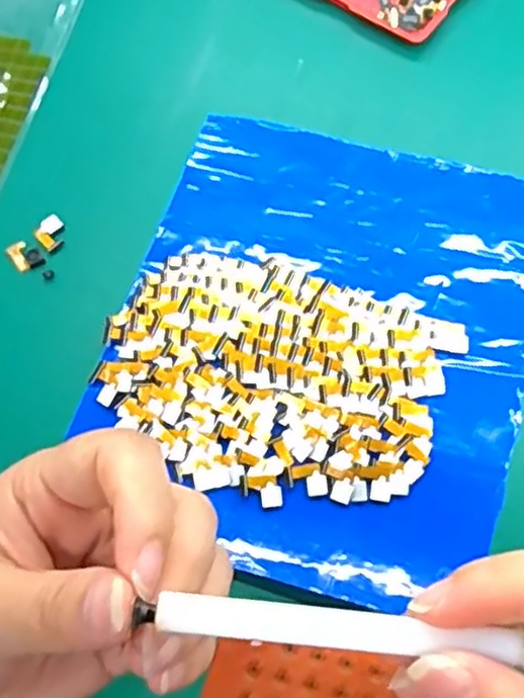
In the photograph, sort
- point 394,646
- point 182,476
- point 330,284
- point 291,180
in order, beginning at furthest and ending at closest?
point 291,180, point 330,284, point 182,476, point 394,646

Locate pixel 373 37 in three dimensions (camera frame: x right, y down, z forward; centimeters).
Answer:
(6.4, -17.7, 41.8)

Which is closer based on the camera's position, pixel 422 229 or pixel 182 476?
pixel 182 476

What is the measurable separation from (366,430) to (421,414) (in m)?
0.026

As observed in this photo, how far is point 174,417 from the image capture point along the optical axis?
1.080ft

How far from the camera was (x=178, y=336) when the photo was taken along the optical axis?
0.347 metres

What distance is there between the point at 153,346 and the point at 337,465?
10.6 centimetres

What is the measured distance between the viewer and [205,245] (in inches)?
14.58

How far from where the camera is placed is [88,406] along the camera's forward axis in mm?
339

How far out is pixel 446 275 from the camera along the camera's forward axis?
34.7 centimetres

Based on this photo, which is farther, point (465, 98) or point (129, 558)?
point (465, 98)

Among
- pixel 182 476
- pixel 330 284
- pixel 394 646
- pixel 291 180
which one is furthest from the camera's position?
pixel 291 180

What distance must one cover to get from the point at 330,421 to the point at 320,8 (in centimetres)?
25.9

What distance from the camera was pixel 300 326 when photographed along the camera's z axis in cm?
34.2

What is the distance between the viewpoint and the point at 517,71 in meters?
0.390

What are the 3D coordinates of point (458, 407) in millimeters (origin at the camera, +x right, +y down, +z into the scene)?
(90, 27, 319)

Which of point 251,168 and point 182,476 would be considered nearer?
point 182,476

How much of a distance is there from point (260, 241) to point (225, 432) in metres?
0.104

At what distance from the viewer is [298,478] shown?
312 mm

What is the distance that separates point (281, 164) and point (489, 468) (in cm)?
19.5

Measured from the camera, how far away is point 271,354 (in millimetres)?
337

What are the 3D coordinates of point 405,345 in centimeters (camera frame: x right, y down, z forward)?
(6.7, -0.1, 33.2)

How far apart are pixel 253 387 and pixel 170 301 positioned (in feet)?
0.204
